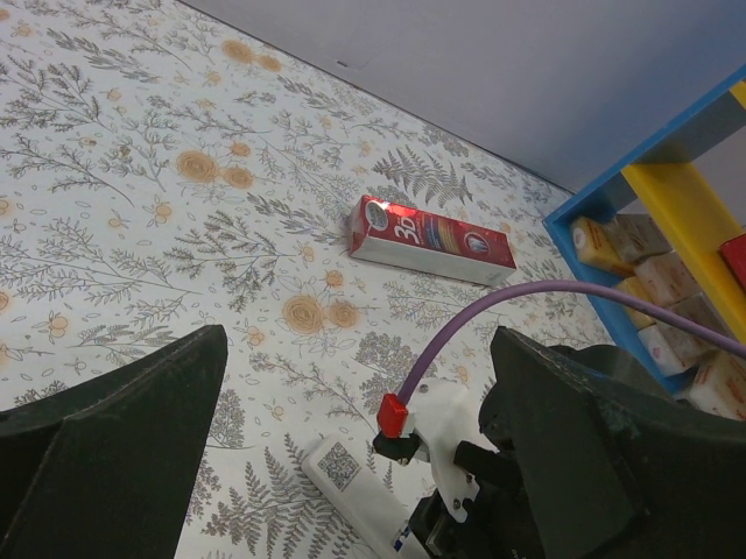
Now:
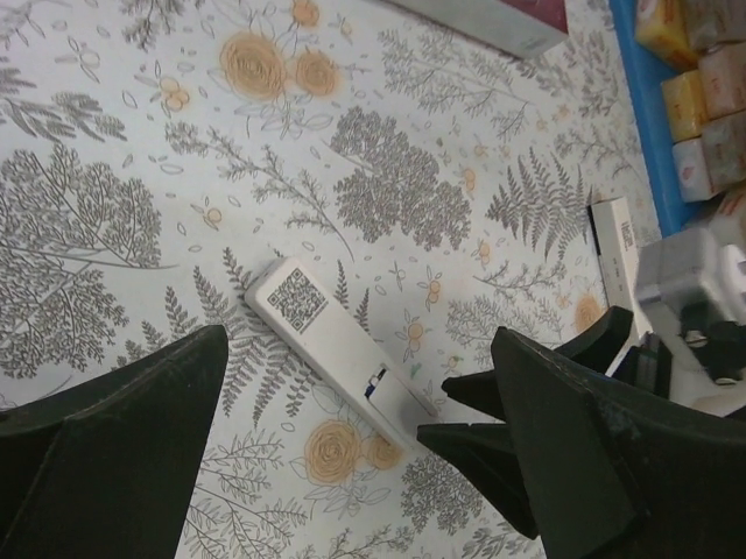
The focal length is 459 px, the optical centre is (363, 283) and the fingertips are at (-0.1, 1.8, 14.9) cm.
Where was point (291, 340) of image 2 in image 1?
[335, 498]
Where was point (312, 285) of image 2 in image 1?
[349, 455]
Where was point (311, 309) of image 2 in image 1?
[349, 472]
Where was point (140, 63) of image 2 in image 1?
[236, 320]
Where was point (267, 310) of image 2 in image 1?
[317, 473]
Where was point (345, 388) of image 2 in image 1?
[377, 541]
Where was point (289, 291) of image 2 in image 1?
[332, 459]
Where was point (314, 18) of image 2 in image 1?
[339, 281]
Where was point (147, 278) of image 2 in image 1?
[234, 456]
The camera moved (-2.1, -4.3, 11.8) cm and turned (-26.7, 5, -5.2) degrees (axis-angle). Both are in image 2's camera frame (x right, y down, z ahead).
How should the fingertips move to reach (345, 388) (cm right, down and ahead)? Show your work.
Same point in image 1: (377, 541)
Lens distortion: small
Without the rotation = (377, 541) rotated by (26.7, -5, 5.2) degrees = (326, 303)
Shift in y = 303 - 388 = -85 px
Pixels from centre = 303 - 283 = 20 px
Depth = (focal length × move down - pixels from centre × move ahead) / shift = (459 × (-4.3) - 20 × 11.8) / (-85) = (-1973.7 - 236) / (-85) = -2209.7 / (-85) = 26.0 cm
Right of the camera = (x - centre x) × depth / focal length = (345 - 363) × 26.0 / 459 = -1.0 cm
Down from the camera = (y - centre y) × depth / focal length = (388 - 283) × 26.0 / 459 = 5.9 cm
From the fingertips = (right, down, depth) - fingertips = (-1.0, 5.9, 26.0) - (-0.1, 1.8, 14.9) = (-0.9, 4.1, 11.1) cm
Between the fingers? no
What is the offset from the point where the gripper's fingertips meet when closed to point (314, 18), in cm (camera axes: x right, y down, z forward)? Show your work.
Same point in image 1: (339, 281)
Lens distortion: small, but the point shifts too little to triangulate reliably
Depth by eye ≈ 29.0 cm
Right of the camera ≈ -3.2 cm
Down from the camera ≈ -17.0 cm
From the fingertips = (right, down, depth) - fingertips = (-3.2, -17.0, 29.0) - (-0.1, 1.8, 14.9) = (-3.1, -18.8, 14.1) cm
Between the fingers? no
